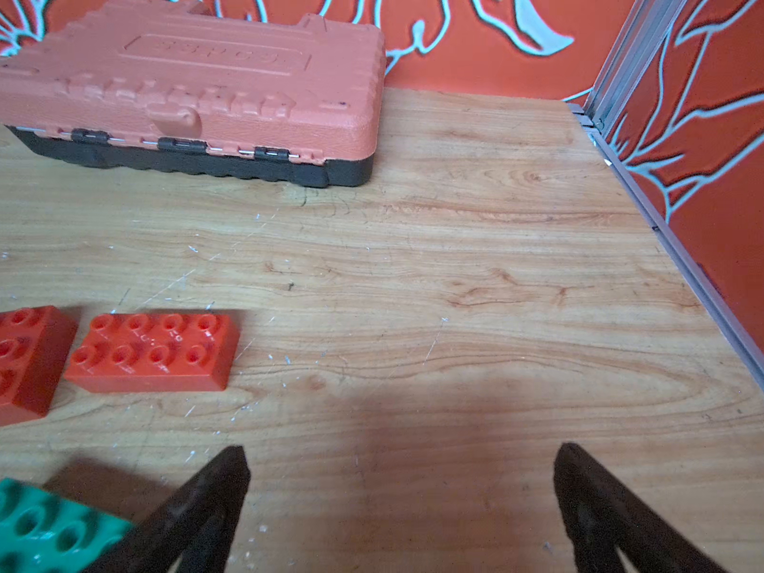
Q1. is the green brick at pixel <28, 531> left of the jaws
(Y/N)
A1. Y.

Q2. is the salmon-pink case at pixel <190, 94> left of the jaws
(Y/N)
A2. Y.

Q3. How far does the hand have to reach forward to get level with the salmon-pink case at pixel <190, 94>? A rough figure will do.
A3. Something like 18 cm.

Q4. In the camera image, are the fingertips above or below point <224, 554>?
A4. In the camera image, the fingertips are above point <224, 554>.

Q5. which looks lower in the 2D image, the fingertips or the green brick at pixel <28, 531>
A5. The green brick at pixel <28, 531> is lower in the 2D image.

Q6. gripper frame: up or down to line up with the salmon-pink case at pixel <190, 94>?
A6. Move the gripper up.

